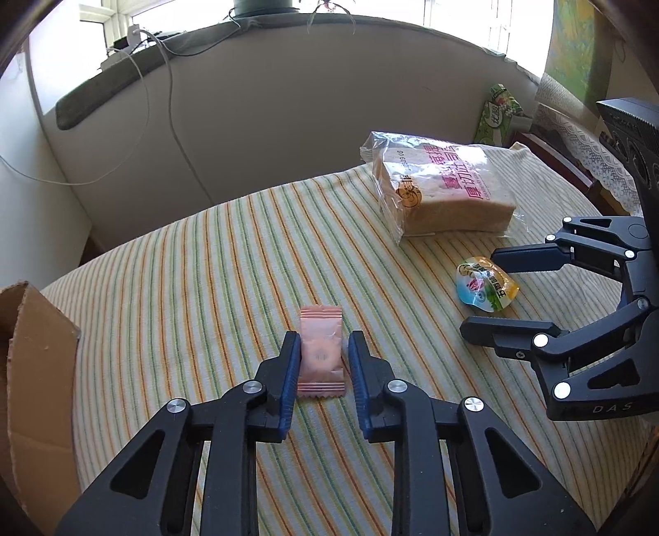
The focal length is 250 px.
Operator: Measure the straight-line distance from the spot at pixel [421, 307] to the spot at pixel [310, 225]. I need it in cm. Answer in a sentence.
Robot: The direct distance between the spot at pixel [421, 307] and the spot at pixel [310, 225] works out to 9.3 centimeters.
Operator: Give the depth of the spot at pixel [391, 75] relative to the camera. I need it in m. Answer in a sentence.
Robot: Measured from the camera, the spot at pixel [391, 75] is 0.442 meters away.
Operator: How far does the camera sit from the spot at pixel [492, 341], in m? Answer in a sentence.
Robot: The spot at pixel [492, 341] appears at a camera distance of 0.106 meters.
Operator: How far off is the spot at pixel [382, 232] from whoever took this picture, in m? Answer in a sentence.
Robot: The spot at pixel [382, 232] has a depth from the camera of 0.173 meters.
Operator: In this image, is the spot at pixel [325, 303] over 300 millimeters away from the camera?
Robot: No
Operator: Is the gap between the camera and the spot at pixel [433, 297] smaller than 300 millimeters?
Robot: Yes
